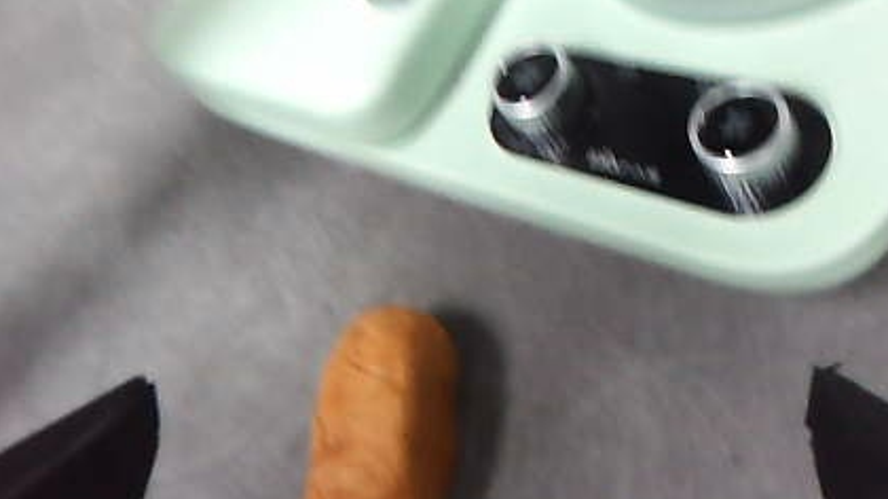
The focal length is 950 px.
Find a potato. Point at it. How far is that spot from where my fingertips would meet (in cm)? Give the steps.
Where the fingertips would meet: pixel (489, 405), depth ~ 12.3 cm
Potato: pixel (383, 432), depth ~ 35.0 cm
Ahead = object depth - fingertip depth = 35.0 - 12.3 = 22.7 cm
Right of the fingertips ~ -3.7 cm
Down from the fingertips ~ 6.4 cm
Distance = sqrt(ahead**2 + right**2 + down**2) = sqrt(22.7**2 + (-3.7)**2 + 6.4**2) = 23.9 cm
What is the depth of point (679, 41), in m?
0.357
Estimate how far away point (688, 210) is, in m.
0.323
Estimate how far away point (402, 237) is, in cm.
44.5
